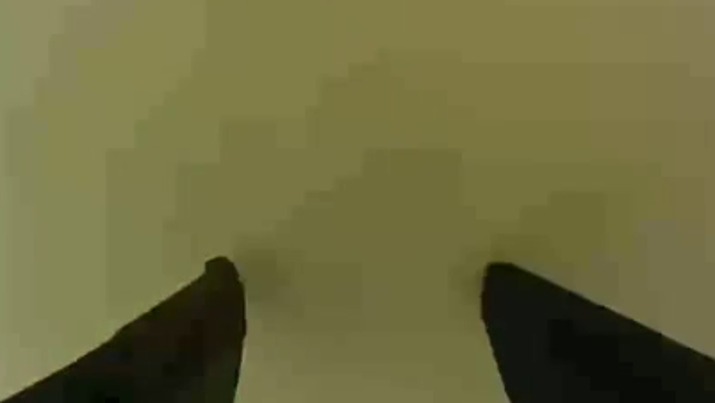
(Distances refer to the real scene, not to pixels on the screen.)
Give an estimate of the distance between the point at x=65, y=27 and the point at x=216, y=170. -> 1.5 inches.
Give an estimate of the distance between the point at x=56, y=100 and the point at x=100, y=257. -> 1.3 inches.
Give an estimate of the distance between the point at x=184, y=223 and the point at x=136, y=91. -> 1.0 inches.
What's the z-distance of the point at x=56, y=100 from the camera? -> 4.1 inches.
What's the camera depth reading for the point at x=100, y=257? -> 4.4 inches.
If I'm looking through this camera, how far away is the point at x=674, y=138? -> 4.1 inches.
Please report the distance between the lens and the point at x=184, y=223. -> 4.3 inches.
